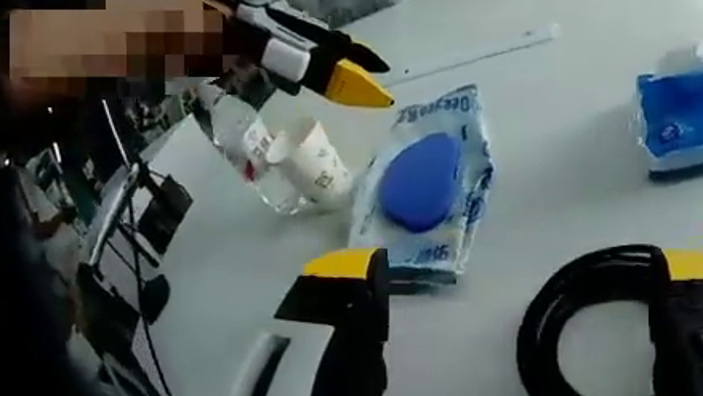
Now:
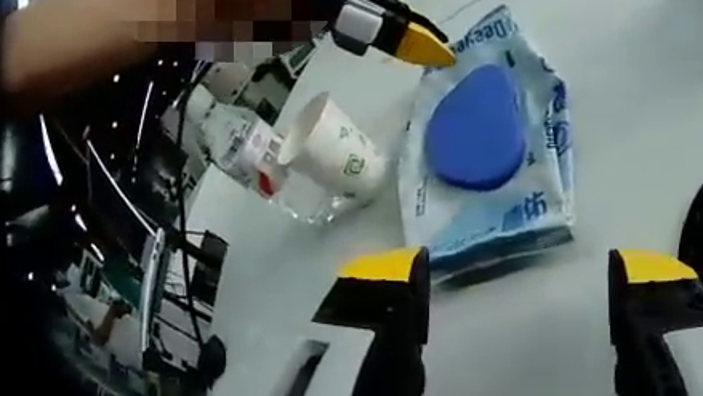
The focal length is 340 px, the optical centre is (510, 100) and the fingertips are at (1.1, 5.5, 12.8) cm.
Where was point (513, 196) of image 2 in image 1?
[428, 241]
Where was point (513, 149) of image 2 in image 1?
[440, 208]
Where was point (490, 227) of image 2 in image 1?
[408, 258]
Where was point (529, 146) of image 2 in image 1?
[452, 209]
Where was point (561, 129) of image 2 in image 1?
[477, 203]
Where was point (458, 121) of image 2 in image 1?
[409, 171]
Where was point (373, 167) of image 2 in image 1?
[339, 185]
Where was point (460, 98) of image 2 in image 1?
[415, 154]
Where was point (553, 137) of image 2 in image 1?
[469, 208]
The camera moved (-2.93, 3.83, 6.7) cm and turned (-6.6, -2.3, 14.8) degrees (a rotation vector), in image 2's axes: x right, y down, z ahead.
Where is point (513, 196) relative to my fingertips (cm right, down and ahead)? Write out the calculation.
In image 1: (428, 241)
Lens distortion: too large to triangulate
Depth ≈ 19.6 cm
Right of the camera ≈ 0.2 cm
Down from the camera ≈ 5.7 cm
Offset = (right, down, depth) − fingertips = (0.2, 5.7, 19.6) − (1.1, 5.5, 12.8) = (-0.9, 0.2, 6.8) cm
Would the fingertips close on that exact spot? no
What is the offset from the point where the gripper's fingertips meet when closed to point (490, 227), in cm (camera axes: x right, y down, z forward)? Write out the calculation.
In image 1: (408, 258)
Lens distortion: too large to triangulate
Depth ≈ 18.5 cm
Right of the camera ≈ -1.2 cm
Down from the camera ≈ 7.3 cm
Offset = (right, down, depth) − fingertips = (-1.2, 7.3, 18.5) − (1.1, 5.5, 12.8) = (-2.3, 1.8, 5.7) cm
Would the fingertips close on that exact spot? no
